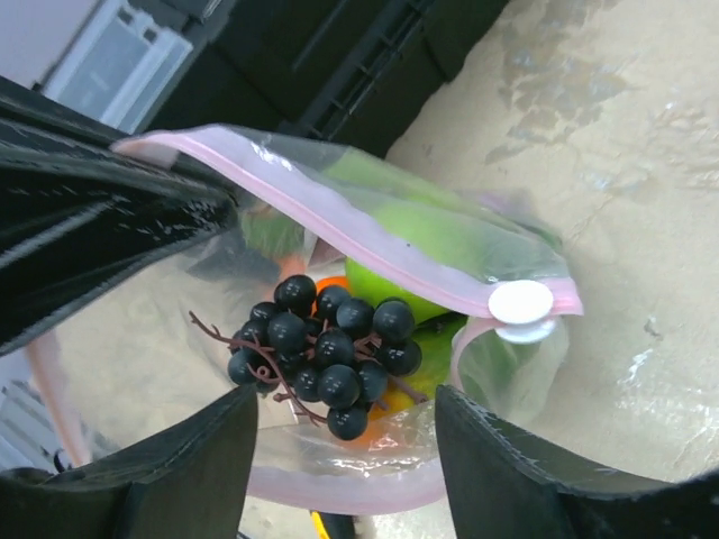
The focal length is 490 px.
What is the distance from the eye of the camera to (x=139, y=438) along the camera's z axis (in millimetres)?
511

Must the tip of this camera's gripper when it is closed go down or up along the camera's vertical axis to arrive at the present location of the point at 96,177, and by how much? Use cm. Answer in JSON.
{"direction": "up", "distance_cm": 6.0}

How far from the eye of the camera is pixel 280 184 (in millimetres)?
127

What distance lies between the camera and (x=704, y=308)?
1.009ft

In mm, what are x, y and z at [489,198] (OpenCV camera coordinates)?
(105, -58, 398)

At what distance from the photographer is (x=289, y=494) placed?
188mm

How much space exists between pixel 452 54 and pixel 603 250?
20.8 cm

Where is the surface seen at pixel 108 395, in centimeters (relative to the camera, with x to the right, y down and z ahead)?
(-29.1, 14.6, 55.3)

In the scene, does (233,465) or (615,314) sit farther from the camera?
(615,314)

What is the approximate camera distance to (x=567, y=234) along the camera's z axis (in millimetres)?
360

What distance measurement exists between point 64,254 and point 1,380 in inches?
26.58

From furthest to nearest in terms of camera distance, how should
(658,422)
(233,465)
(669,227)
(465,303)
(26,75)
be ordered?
(26,75), (669,227), (658,422), (465,303), (233,465)

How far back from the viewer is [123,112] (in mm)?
307

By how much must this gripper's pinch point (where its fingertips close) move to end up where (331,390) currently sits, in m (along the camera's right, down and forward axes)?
(-0.006, 0.010, 0.048)

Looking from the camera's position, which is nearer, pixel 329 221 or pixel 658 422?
pixel 329 221

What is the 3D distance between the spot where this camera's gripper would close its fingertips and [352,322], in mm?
70

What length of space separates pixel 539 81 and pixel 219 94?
26.0cm

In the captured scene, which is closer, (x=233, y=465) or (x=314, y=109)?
(x=233, y=465)

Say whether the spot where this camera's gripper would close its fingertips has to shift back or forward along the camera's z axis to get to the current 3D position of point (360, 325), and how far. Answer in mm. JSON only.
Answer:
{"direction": "forward", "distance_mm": 68}

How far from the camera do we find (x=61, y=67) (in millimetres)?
369

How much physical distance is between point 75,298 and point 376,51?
28.4 centimetres

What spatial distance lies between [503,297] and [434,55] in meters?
0.328

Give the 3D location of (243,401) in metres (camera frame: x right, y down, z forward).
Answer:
(-0.029, 0.033, 0.121)

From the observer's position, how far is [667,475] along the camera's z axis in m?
0.293

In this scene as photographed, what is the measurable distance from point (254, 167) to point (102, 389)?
543 mm

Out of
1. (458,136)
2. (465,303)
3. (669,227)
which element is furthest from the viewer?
(458,136)

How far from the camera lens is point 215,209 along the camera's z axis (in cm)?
14.1
